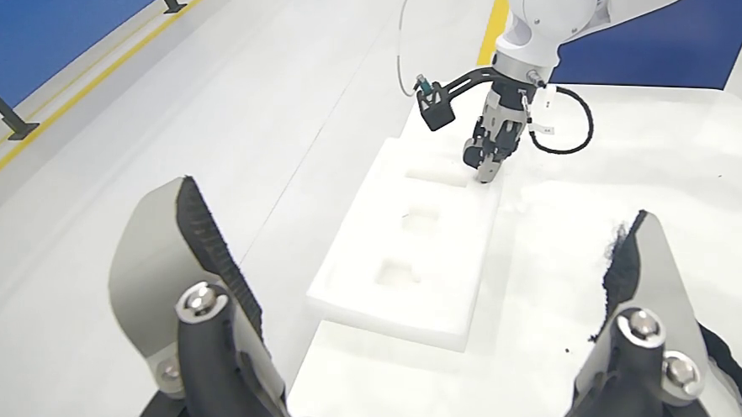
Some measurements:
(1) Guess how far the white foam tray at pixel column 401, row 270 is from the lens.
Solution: 52.5 cm.
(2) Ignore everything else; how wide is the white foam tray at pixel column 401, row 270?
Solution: 20.5 cm.
